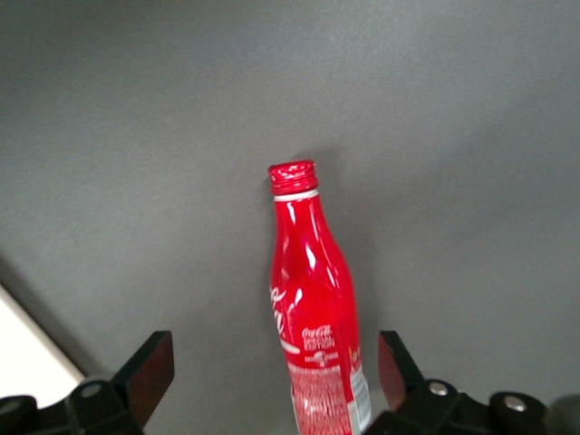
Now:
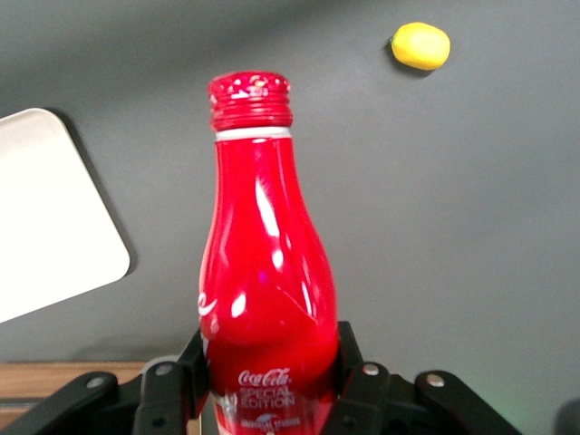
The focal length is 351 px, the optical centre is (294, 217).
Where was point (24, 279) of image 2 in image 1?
out of view
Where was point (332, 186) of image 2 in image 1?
[506, 174]
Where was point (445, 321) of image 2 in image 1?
out of view
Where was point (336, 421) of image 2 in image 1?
on the gripper
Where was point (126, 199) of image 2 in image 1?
[81, 304]
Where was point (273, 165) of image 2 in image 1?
moved
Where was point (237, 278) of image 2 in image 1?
moved
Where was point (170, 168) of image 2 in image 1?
[152, 219]
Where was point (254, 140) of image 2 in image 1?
moved
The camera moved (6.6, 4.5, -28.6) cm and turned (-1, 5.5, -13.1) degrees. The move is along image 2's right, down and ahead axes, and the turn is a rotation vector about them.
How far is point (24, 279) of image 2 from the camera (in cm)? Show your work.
Match in image 1: out of view, so can't triangulate
Depth ≈ 52.7 cm
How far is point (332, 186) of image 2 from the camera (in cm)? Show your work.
Match in image 1: (506, 174)
Lens distortion: small
With the camera's turn undone = (506, 174) rotated by (1, -5.5, 13.1) degrees = (467, 213)
Disparity in x = 467 − 332 = 135 px
Pixels from centre = 467 − 294 = 173 px
Depth = (focal length × move right − pixels from centre × move ahead) / disparity = (351 × 6.6 − 173 × (-28.6)) / 135 = (2316.6 − (-4947.8)) / 135 = 7264.4 / 135 = 53.8 cm
